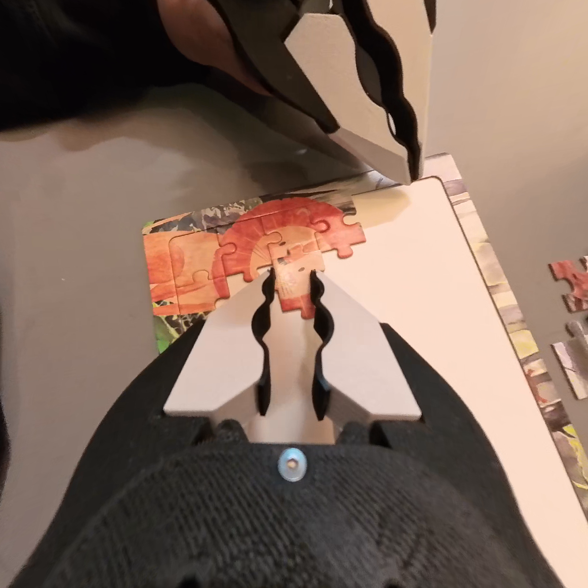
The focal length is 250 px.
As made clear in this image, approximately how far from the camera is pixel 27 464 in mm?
137

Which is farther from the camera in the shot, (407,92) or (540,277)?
(540,277)

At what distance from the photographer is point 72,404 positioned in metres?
0.143

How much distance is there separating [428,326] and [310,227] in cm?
9.6

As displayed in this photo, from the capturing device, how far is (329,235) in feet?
0.531

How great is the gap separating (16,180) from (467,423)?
0.287 meters

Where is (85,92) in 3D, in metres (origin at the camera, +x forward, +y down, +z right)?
(0.179, -0.147, -0.152)

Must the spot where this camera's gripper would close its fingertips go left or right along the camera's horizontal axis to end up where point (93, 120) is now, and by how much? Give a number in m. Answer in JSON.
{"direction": "left", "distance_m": 0.149}

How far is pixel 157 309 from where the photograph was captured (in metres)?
0.154

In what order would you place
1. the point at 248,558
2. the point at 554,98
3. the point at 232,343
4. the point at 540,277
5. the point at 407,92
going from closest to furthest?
the point at 248,558 → the point at 232,343 → the point at 407,92 → the point at 540,277 → the point at 554,98

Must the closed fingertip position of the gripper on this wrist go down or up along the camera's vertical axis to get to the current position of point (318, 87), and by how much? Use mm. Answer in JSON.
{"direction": "up", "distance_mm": 79}

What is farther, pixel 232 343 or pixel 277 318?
pixel 277 318

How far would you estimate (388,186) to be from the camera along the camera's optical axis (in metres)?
0.169

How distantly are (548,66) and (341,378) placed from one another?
0.288m

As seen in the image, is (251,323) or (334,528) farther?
(251,323)

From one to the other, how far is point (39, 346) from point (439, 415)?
8.32 inches

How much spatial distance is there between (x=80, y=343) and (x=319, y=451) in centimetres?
16.7

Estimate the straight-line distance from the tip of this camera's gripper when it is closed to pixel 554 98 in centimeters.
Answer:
23.1

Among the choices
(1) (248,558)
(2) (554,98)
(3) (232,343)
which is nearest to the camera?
(1) (248,558)

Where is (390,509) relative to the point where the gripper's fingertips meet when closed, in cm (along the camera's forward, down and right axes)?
(-10.9, 5.3, 1.7)

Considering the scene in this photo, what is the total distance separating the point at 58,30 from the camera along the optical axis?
0.146m

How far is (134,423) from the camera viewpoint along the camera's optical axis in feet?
0.199

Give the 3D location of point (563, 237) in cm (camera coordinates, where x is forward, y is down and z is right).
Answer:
(15.9, -3.6, 17.3)

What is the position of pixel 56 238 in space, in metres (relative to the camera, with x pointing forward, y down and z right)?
(0.164, -0.037, -0.158)

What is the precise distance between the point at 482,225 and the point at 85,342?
10.27 inches

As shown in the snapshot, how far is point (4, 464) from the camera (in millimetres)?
137

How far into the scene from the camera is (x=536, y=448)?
13.4 cm
